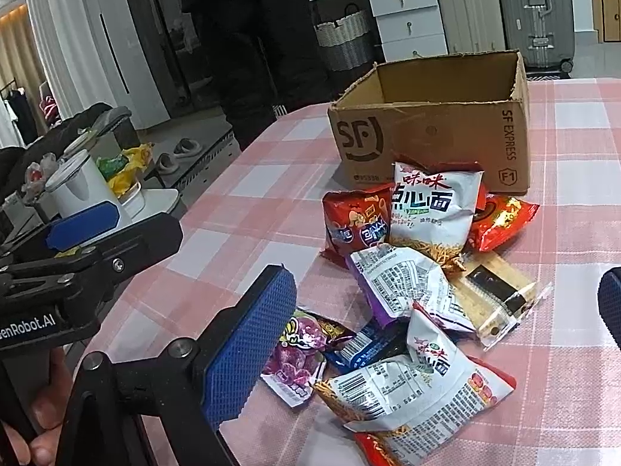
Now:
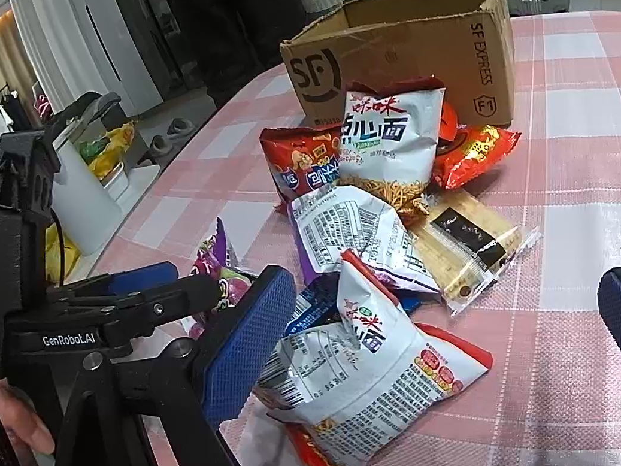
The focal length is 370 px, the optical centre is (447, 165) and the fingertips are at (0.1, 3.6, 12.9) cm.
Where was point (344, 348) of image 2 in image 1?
[420, 373]
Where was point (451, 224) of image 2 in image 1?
[482, 278]
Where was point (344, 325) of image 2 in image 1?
[411, 356]
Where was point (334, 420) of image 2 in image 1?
[408, 425]
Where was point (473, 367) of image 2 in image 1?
[504, 387]
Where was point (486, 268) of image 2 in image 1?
[511, 314]
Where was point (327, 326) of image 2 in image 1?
[398, 357]
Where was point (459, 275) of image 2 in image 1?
[490, 319]
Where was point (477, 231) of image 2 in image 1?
[503, 284]
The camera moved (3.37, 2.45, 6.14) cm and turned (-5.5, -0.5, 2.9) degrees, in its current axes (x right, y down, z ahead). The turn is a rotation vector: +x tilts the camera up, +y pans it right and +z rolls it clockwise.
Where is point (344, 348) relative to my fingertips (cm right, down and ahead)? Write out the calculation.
Match in image 1: (420, 373)
Lens distortion: too large to triangulate
Depth ≈ 13.3 cm
Right of the camera ≈ -4.2 cm
Down from the camera ≈ 7.5 cm
Offset = (right, down, depth) − fingertips = (-4.2, 7.5, 13.3) − (0.1, 3.6, 12.9) = (-4.3, 3.9, 0.4) cm
Between the fingers? no
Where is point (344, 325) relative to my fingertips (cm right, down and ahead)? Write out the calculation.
Match in image 1: (411, 356)
Lens distortion: too large to triangulate
Depth ≈ 15.2 cm
Right of the camera ≈ -4.7 cm
Down from the camera ≈ 7.3 cm
Offset = (right, down, depth) − fingertips = (-4.7, 7.3, 15.2) − (0.1, 3.6, 12.9) = (-4.8, 3.7, 2.3) cm
Between the fingers? no
